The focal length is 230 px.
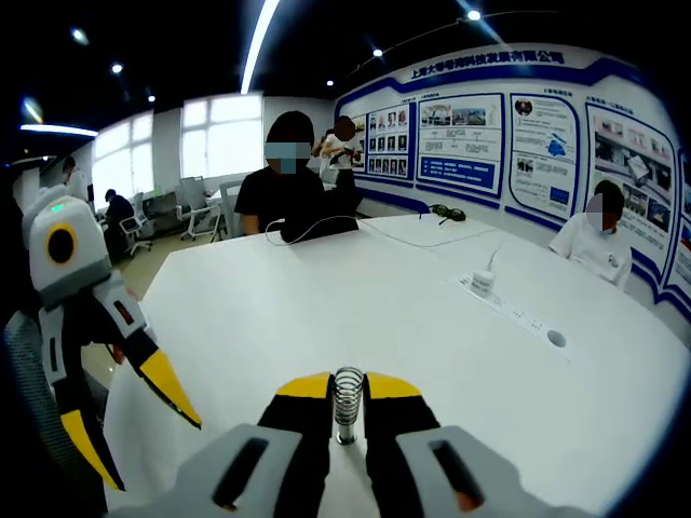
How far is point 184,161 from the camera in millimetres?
3182

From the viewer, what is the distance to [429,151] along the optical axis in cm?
236.5

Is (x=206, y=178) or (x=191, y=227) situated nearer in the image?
(x=191, y=227)

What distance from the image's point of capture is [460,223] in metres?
0.837

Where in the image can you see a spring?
[346, 398]

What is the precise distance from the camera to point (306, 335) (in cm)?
26.9

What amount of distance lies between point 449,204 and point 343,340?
2.512 m

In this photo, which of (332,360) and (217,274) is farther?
(217,274)

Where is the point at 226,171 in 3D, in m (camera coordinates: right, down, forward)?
(-2.423, -1.881, 3.704)

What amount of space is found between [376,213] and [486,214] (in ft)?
6.631

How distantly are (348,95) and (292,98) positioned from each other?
3.905 ft

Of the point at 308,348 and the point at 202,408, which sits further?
the point at 308,348

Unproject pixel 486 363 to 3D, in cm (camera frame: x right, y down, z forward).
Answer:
(16.1, 11.4, 21.6)

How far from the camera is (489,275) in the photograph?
0.332 meters

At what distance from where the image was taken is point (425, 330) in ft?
0.909

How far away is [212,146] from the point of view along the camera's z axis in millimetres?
3351

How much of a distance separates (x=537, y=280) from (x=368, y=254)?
0.418 metres

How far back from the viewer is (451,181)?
2221mm
